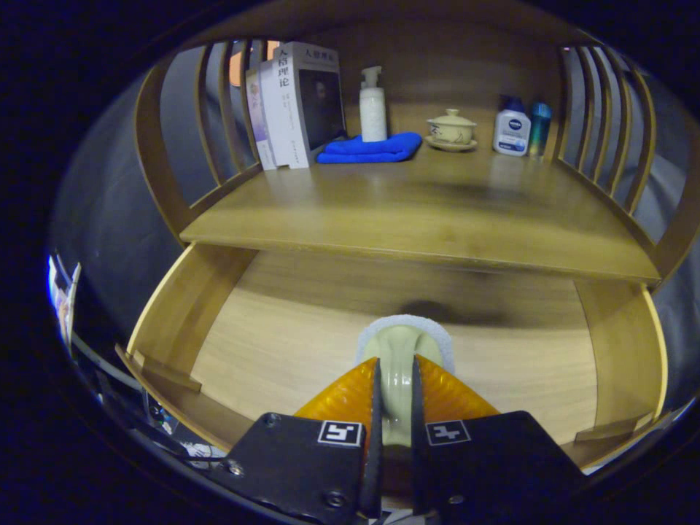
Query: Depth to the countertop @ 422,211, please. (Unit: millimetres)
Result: About 187 mm.
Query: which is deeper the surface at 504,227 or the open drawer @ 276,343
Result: The open drawer @ 276,343.
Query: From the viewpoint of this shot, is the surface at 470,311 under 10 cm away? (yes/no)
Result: No.
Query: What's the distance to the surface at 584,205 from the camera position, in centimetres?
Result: About 16.5 cm.
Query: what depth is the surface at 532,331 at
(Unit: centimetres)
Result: About 17.5 cm.
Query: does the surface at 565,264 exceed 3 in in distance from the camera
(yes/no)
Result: Yes.
